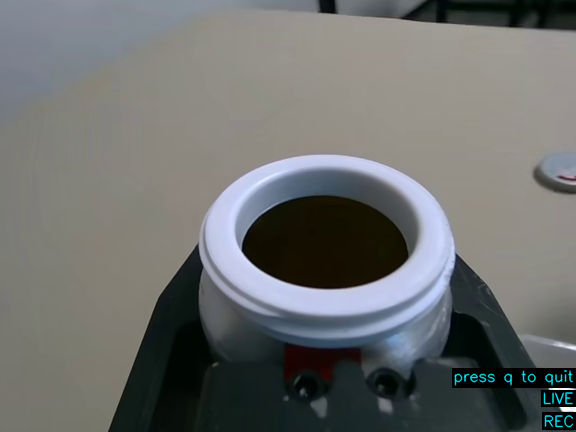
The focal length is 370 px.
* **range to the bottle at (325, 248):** 4 in
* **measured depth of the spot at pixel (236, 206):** 3 in
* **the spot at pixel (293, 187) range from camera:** 4 in
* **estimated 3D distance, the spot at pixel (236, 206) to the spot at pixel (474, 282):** 2 in
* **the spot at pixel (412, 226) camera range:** 3 in
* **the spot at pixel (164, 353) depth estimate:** 3 in
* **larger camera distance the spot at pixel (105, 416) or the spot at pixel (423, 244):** the spot at pixel (105, 416)
